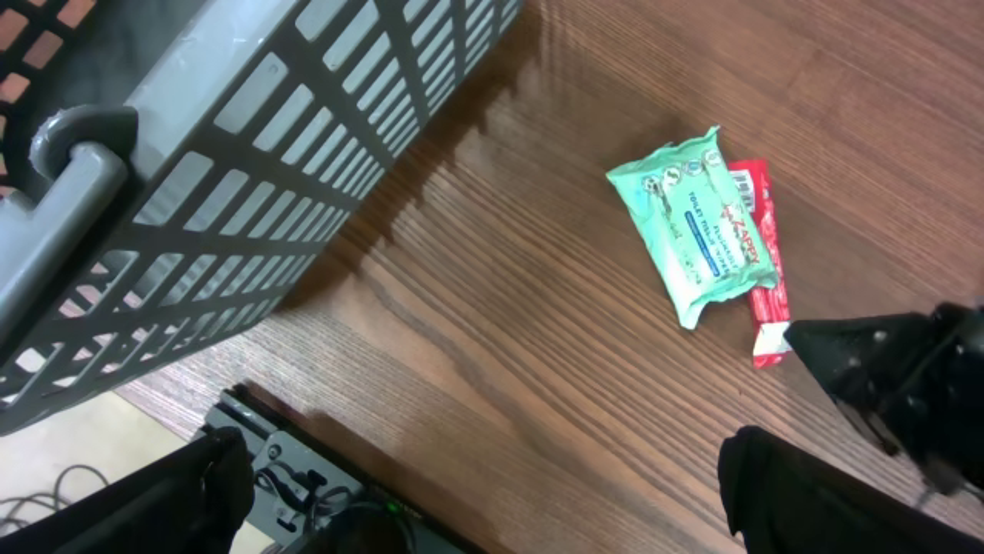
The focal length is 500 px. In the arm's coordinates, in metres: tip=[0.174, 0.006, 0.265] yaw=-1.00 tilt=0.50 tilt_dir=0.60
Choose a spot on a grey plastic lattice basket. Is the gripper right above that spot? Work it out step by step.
Grey plastic lattice basket: pixel (282, 91)
Where the gripper would land: (498, 338)
Error right in the image ≈ -0.067 m
Error up in the image ≈ 0.094 m
Image right, in the arm's axes = (cos(yaw), sin(yaw)) = (cos(-1.00), sin(-1.00)) = (0.540, -0.841)
Image up, in the arm's axes = (-sin(yaw), cos(yaw)) = (0.841, 0.540)
Move = error right × image right + error up × image up = -0.067 × (0.540, -0.841) + 0.094 × (0.841, 0.540) = (0.043, 0.107) m
Target = tip + move = (0.174, 0.006) + (0.043, 0.107) = (0.217, 0.113) m
Length of the move = √(0.043² + 0.107²) = 0.115 m
Lined up (within 0.02 m)? 0.115 ≥ 0.02, so no
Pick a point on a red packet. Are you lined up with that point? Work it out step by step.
Red packet: pixel (749, 171)
Where the gripper would land: (498, 338)
Error right in the image ≈ 0.186 m
Error up in the image ≈ 0.125 m
Image right, in the arm's axes = (cos(yaw), sin(yaw)) = (cos(-1.00), sin(-1.00)) = (0.540, -0.841)
Image up, in the arm's axes = (-sin(yaw), cos(yaw)) = (0.841, 0.540)
Move = error right × image right + error up × image up = 0.186 × (0.540, -0.841) + 0.125 × (0.841, 0.540) = (0.206, -0.089) m
Target = tip + move = (0.174, 0.006) + (0.206, -0.089) = (0.380, -0.083) m
Length of the move = √(0.206² + (-0.089)²) = 0.224 m
Lined up (within 0.02 m)? 0.224 ≥ 0.02, so no
